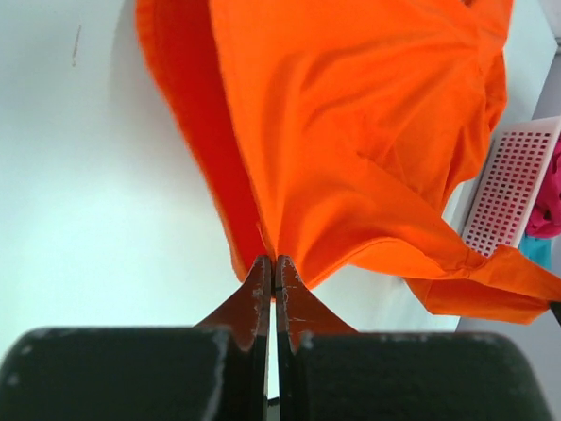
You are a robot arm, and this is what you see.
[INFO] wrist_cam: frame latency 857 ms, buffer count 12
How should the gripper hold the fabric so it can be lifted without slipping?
Pinch a fold or edge firmly.
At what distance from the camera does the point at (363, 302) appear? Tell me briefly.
Depth: 54.2 cm.
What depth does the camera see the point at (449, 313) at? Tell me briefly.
Roughly 52.3 cm.
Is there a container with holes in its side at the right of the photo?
Yes, a container with holes in its side is partly visible at the right.
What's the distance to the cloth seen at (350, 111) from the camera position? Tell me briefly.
Depth: 40.9 cm.
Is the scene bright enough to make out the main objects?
Yes, the scene is brightly lit and the main objects are easy to make out.
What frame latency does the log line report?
The log line reports a frame latency of 857 ms.
